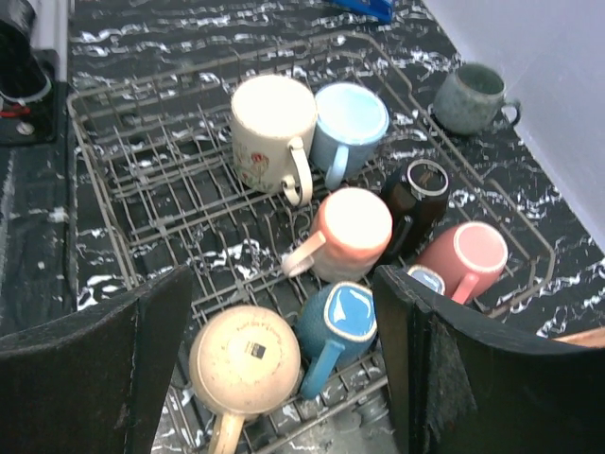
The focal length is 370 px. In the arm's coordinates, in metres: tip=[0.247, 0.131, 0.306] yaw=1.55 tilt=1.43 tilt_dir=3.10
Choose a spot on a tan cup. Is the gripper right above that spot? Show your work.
Tan cup: at (244, 358)
Going straight down, the gripper lands at: (262, 368)
Offset right in the image ≈ -0.015 m
Offset up in the image ≈ 0.007 m
Image right, in the arm's axes = (cos(yaw), sin(yaw)) = (cos(1.55), sin(1.55)) = (0.021, 1.000)
Image up, in the arm's axes = (-sin(yaw), cos(yaw)) = (-1.000, 0.021)
Move = offset right · image right + offset up · image up = -0.015 · (0.021, 1.000) + 0.007 · (-1.000, 0.021) = (-0.007, -0.015) m
Target = tip + move = (0.247, 0.131) + (-0.007, -0.015) = (0.240, 0.116) m
Length of the move = √((-0.007)² + (-0.015)²) = 0.017 m
Lined up (within 0.02 m)? 0.017 < 0.02, so yes
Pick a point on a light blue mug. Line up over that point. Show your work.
Light blue mug: at (352, 127)
Going straight down, the gripper lands at: (262, 368)
Offset right in the image ≈ 0.100 m
Offset up in the image ≈ 0.289 m
Image right, in the arm's axes = (cos(yaw), sin(yaw)) = (cos(1.55), sin(1.55)) = (0.021, 1.000)
Image up, in the arm's axes = (-sin(yaw), cos(yaw)) = (-1.000, 0.021)
Move = offset right · image right + offset up · image up = 0.100 · (0.021, 1.000) + 0.289 · (-1.000, 0.021) = (-0.287, 0.106) m
Target = tip + move = (0.247, 0.131) + (-0.287, 0.106) = (-0.040, 0.237) m
Length of the move = √((-0.287)² + 0.106²) = 0.306 m
Already lined up (within 0.02 m)? 0.306 ≥ 0.02, so no
